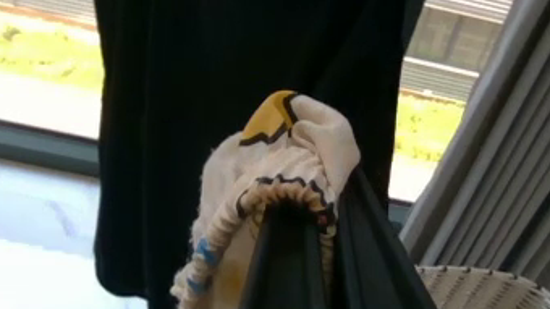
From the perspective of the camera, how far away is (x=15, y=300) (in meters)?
1.35

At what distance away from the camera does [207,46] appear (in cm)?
83.5

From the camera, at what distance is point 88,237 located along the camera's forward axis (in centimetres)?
158.2

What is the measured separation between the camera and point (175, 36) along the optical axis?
84.1cm

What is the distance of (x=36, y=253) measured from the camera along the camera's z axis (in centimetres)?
149.0
